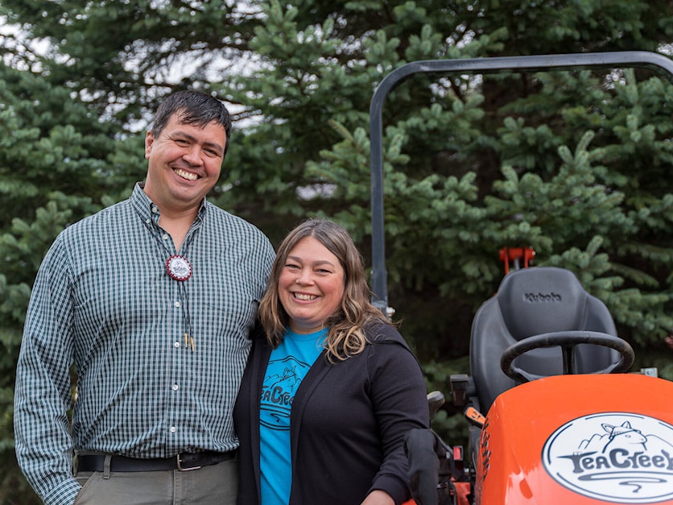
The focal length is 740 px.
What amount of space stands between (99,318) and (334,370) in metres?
0.68

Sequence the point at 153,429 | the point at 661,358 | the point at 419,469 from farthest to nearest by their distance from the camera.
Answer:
the point at 661,358 > the point at 153,429 > the point at 419,469

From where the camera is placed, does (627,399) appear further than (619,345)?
No

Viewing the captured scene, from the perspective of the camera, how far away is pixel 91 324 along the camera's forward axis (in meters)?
2.11

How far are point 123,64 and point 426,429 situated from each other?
4.13 m

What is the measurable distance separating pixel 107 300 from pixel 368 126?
2.77 meters

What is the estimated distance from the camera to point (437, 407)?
2.80 meters

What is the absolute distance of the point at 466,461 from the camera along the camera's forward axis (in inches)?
171

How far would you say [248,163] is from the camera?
4.55 metres

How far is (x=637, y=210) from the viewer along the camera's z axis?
4472 millimetres

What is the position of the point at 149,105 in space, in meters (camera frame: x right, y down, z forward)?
(-1.35, -1.06, 5.36)

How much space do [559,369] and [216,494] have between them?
1831mm

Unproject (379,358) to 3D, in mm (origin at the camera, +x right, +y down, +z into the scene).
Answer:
(119, 293, 2040)

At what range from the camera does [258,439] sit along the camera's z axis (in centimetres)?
209

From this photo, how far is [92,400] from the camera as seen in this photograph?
2114mm

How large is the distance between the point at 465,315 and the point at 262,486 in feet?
10.9

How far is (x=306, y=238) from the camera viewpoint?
222cm

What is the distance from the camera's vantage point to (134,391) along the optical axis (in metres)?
2.07

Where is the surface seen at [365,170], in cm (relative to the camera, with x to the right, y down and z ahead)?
(16, -45, 403)

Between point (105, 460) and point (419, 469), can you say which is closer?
point (419, 469)

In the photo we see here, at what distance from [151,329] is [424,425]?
81cm

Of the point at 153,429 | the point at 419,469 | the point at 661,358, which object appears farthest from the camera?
the point at 661,358
